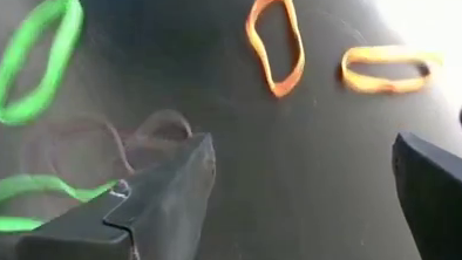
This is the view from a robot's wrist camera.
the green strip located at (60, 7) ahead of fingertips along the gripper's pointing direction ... 0.131 m
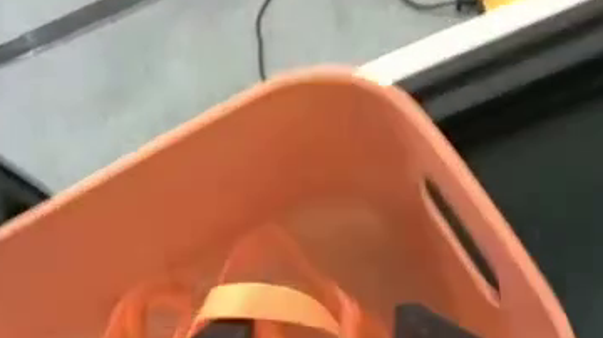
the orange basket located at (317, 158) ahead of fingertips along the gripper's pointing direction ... 0.054 m
